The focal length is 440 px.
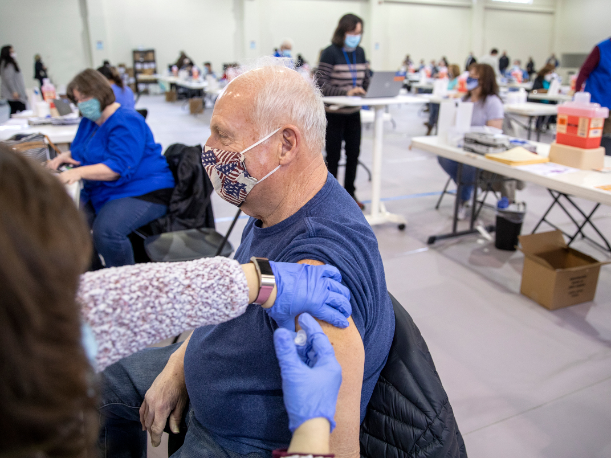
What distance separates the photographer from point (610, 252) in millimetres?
3101

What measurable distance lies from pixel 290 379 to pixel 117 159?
2.08 m

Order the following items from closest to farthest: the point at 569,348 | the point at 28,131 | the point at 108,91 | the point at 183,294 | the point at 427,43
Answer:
the point at 183,294 → the point at 569,348 → the point at 108,91 → the point at 28,131 → the point at 427,43

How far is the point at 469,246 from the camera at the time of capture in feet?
11.0

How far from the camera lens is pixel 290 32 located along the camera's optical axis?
1631 centimetres

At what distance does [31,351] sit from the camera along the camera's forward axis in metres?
0.42

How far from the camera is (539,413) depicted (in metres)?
1.76

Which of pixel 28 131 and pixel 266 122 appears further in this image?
pixel 28 131

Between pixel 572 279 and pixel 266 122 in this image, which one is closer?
pixel 266 122

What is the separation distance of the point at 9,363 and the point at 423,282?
267cm

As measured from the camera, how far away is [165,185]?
2.56 metres

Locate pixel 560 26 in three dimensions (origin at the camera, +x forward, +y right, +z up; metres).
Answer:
(18.60, 10.96, 8.70)

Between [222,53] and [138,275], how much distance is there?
17346 millimetres

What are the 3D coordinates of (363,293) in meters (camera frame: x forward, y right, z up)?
(0.89, 0.12, -0.13)

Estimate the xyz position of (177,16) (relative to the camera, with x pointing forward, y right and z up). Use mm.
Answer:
(15603, -4481, 7471)

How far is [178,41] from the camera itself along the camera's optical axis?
52.2ft

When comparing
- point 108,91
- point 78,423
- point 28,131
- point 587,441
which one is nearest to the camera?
point 78,423

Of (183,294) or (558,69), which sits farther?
(558,69)

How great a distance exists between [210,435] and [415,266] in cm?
227

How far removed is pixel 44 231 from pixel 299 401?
426 millimetres

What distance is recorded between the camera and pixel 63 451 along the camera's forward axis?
1.50 feet

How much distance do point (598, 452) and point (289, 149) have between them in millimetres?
1570

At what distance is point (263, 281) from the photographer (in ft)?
2.39
